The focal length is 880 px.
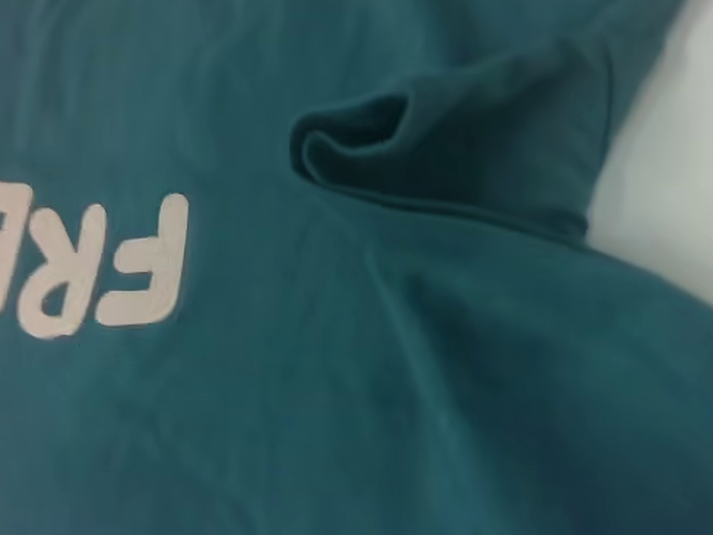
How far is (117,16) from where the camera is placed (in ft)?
1.20

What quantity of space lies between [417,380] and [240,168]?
0.11 m

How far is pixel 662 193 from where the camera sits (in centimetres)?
24.4

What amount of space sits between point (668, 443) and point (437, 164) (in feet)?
0.33

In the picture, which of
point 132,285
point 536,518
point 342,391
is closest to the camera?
point 536,518

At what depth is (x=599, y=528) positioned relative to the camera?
0.22 meters

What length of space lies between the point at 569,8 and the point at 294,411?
149 millimetres

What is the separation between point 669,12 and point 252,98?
14.2cm

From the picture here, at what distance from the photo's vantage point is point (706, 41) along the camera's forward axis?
25.3cm

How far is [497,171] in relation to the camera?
25.6cm

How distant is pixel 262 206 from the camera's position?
30.1 cm

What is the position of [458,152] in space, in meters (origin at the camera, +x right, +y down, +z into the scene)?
(0.029, -0.033, 0.256)

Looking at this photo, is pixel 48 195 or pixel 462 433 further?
pixel 48 195

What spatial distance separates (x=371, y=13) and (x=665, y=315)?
147 mm

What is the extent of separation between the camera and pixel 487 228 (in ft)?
0.83

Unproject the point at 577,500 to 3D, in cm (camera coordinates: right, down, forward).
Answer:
(5.6, 5.9, 22.0)

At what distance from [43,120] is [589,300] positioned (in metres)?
0.24

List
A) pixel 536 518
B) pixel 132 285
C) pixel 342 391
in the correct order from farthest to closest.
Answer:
pixel 132 285, pixel 342 391, pixel 536 518

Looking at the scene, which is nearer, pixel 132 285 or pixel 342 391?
pixel 342 391

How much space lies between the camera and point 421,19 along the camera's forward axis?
297 millimetres

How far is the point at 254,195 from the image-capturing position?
0.30 m

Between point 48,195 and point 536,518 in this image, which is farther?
point 48,195

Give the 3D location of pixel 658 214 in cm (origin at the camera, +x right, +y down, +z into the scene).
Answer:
(8.3, -1.5, 24.2)
